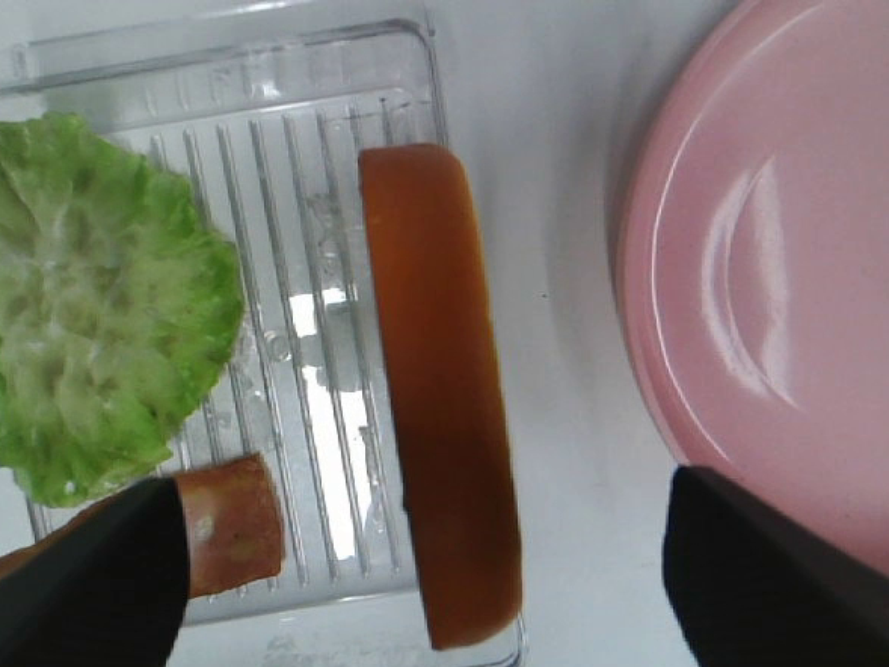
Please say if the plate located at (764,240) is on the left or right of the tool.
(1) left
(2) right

2

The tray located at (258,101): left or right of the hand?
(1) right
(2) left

2

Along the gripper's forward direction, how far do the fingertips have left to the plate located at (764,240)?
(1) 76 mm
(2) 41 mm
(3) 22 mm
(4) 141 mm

4

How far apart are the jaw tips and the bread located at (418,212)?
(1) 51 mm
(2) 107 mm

1

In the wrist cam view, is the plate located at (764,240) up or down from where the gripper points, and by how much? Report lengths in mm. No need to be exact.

Up by 11 mm.

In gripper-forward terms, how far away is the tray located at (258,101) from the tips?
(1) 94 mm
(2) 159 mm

2

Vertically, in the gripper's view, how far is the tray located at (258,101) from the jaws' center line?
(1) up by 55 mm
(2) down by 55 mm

1

